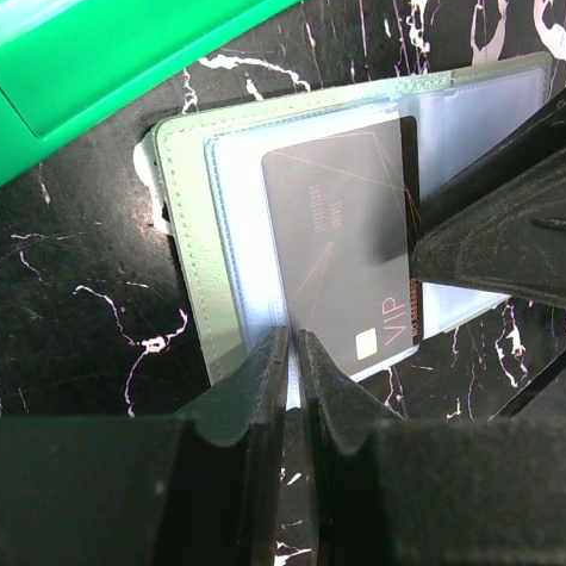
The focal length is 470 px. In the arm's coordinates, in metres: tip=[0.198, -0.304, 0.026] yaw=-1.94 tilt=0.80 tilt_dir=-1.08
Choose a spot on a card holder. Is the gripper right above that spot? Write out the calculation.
Card holder: pixel (209, 151)
Spot straight below the gripper: (291, 340)
Gap right in the picture ≈ -0.025 m
Gap up in the picture ≈ 0.058 m
Picture right, in the arm's axes = (cos(yaw), sin(yaw)) = (cos(-1.94), sin(-1.94)) = (-0.361, -0.933)
Picture up, in the arm's axes = (-sin(yaw), cos(yaw)) = (0.933, -0.361)
Move = gap right × picture right + gap up × picture up = -0.025 × (-0.361, -0.933) + 0.058 × (0.933, -0.361) = (0.063, 0.002) m
New position = tip + move = (0.198, -0.304) + (0.063, 0.002) = (0.261, -0.302) m
Length of the move = √(0.063² + 0.002²) = 0.063 m
Lined up (within 0.02 m)? 0.063 ≥ 0.02, so no
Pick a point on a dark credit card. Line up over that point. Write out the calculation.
Dark credit card: pixel (344, 190)
Spot straight below the gripper: (291, 340)
Gap right in the picture ≈ 0.017 m
Gap up in the picture ≈ 0.046 m
Picture right, in the arm's axes = (cos(yaw), sin(yaw)) = (cos(-1.94), sin(-1.94)) = (-0.361, -0.933)
Picture up, in the arm's axes = (-sin(yaw), cos(yaw)) = (0.933, -0.361)
Move = gap right × picture right + gap up × picture up = 0.017 × (-0.361, -0.933) + 0.046 × (0.933, -0.361) = (0.037, -0.032) m
New position = tip + move = (0.198, -0.304) + (0.037, -0.032) = (0.235, -0.336) m
Length of the move = √(0.037² + (-0.032)²) = 0.049 m
Already lined up (within 0.02 m)? 0.049 ≥ 0.02, so no
